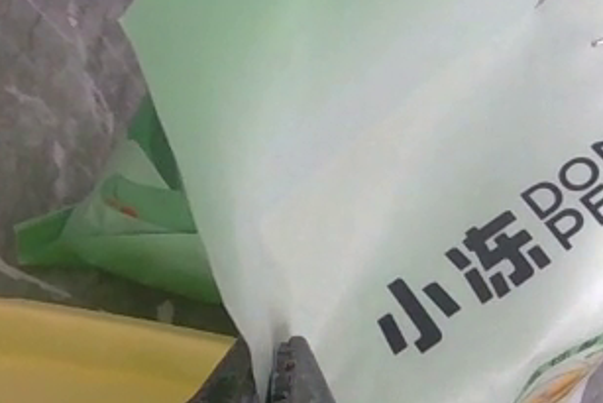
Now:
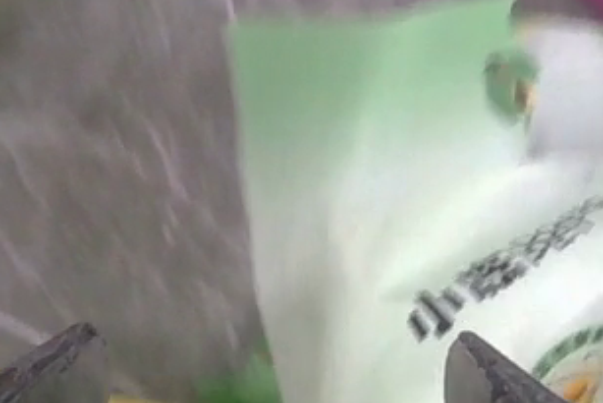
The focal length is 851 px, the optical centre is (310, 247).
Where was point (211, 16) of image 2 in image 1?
out of view
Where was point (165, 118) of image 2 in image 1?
out of view
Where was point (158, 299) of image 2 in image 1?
out of view
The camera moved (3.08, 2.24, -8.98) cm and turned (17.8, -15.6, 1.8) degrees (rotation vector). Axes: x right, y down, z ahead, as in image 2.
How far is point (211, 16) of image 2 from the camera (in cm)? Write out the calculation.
Match in image 1: out of view, so can't triangulate
Depth ≈ 43.0 cm
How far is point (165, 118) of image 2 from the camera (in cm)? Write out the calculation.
Match in image 1: out of view, so can't triangulate
Depth ≈ 41.2 cm
